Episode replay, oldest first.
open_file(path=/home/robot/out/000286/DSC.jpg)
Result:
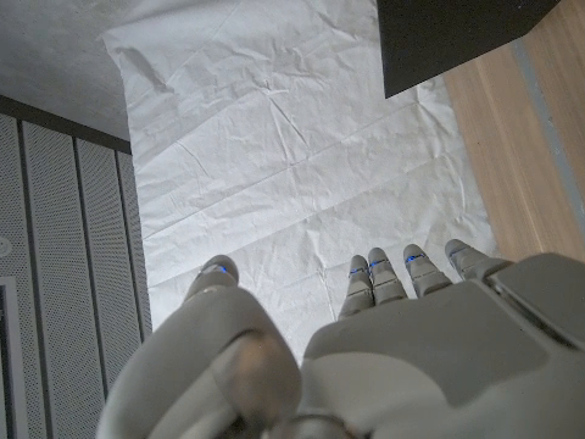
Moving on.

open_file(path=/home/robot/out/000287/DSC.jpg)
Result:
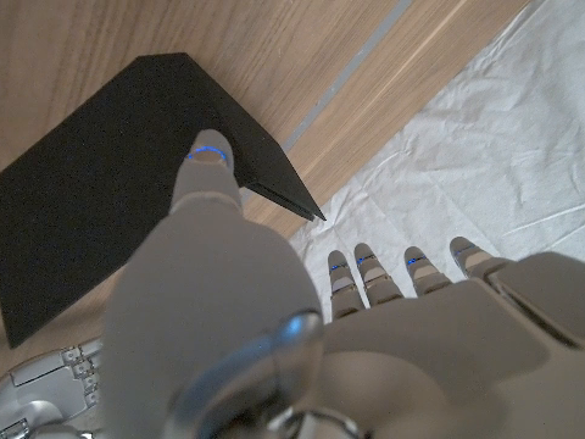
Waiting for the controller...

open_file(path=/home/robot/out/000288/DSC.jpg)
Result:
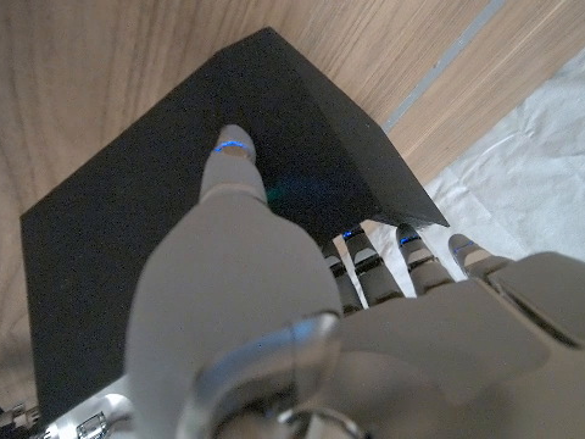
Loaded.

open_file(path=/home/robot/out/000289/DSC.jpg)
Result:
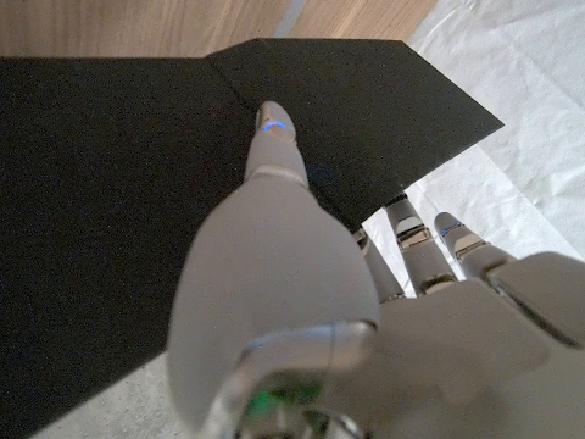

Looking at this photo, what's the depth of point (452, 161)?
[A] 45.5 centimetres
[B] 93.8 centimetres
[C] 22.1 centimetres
[A] 45.5 centimetres
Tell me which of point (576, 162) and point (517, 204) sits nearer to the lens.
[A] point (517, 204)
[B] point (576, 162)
[B] point (576, 162)
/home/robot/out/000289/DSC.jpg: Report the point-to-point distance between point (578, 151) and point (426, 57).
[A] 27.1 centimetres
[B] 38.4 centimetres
[A] 27.1 centimetres
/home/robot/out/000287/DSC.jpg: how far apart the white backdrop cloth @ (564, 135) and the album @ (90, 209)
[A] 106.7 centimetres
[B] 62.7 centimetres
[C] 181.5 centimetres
[B] 62.7 centimetres
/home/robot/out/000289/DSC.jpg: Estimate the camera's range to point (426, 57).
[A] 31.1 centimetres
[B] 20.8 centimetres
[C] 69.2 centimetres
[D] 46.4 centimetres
[D] 46.4 centimetres
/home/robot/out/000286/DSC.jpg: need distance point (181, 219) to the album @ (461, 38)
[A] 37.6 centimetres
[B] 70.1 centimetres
[B] 70.1 centimetres
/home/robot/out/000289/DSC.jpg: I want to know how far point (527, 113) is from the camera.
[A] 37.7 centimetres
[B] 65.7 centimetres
[A] 37.7 centimetres
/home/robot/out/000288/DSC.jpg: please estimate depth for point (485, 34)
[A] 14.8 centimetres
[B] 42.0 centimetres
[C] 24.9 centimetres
[C] 24.9 centimetres
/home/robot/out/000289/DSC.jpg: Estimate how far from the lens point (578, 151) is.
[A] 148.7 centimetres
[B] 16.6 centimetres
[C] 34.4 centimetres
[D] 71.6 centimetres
[C] 34.4 centimetres
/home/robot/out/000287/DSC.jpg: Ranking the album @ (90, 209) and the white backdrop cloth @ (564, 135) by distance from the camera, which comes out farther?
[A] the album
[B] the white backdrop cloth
[B] the white backdrop cloth
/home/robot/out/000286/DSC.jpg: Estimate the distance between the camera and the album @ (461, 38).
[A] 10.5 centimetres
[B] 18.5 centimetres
[B] 18.5 centimetres
